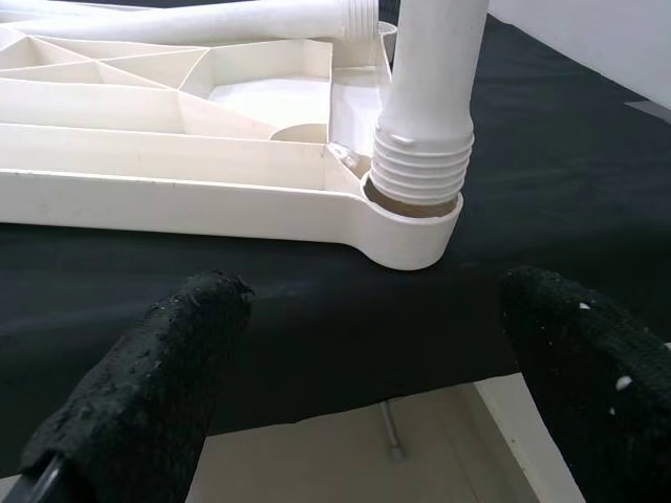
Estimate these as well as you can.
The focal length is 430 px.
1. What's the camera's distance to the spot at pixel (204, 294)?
8.2 cm
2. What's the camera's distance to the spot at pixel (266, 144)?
22.0 cm
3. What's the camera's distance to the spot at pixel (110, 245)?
21.3 cm
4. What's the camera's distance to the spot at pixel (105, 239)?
21.7 cm
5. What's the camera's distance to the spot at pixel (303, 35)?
35.7 cm
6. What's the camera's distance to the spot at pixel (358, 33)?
36.2 cm
